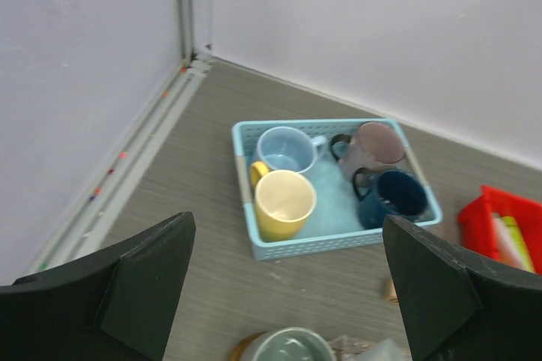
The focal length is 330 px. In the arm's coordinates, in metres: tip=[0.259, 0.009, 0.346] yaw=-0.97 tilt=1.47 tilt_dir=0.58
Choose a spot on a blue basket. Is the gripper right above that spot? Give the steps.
Blue basket: pixel (312, 244)
Spot straight below the gripper: (235, 338)
Offset right in the image ~ 0.091 m
Offset up in the image ~ 0.113 m
Image right, in the arm's axes = (cos(yaw), sin(yaw)) = (cos(-0.97), sin(-0.97)) = (0.565, -0.825)
Image up, in the arm's axes = (-sin(yaw), cos(yaw)) = (0.825, 0.565)
Move = offset right * image right + offset up * image up = 0.091 * (0.565, -0.825) + 0.113 * (0.825, 0.565) = (0.145, -0.011) m
Target = tip + move = (0.259, 0.009) + (0.145, -0.011) = (0.404, -0.002) m
Distance to move = sqrt(0.145**2 + (-0.011)**2) = 0.145 m
Lined up (within 0.02 m)? 0.145 >= 0.02, so no
